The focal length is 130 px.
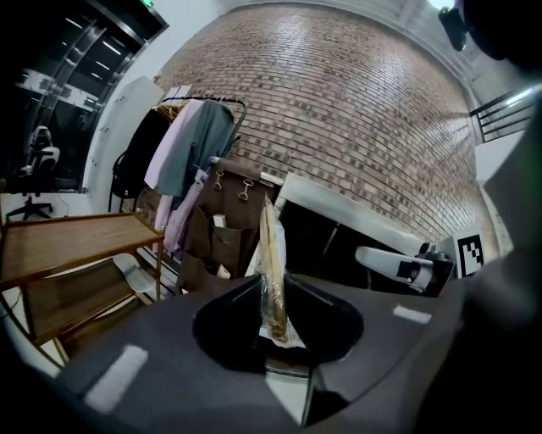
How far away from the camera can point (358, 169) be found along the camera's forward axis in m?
0.80

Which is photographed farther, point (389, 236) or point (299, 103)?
point (299, 103)

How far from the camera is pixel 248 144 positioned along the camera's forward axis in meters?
0.90

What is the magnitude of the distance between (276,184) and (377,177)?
0.89 metres

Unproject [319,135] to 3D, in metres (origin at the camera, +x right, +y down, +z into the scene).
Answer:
(0.350, -0.578, 0.818)

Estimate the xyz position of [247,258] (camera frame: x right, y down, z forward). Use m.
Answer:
(-0.079, 0.148, 0.404)

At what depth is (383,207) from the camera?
0.78 m

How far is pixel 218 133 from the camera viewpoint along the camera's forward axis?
65.1cm

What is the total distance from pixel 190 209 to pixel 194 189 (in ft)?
0.35

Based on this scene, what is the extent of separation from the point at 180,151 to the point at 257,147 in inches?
21.99

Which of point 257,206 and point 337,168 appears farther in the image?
point 337,168

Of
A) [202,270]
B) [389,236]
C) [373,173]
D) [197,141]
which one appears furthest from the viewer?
[373,173]

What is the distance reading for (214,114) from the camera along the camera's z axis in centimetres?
55.0

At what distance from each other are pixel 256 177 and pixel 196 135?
43.6 centimetres

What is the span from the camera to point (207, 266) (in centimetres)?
41.7

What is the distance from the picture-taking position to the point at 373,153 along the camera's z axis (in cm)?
76.8

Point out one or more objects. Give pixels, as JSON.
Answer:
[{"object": "pale slipper", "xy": [136, 274]}]

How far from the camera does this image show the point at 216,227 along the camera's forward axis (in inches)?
14.26
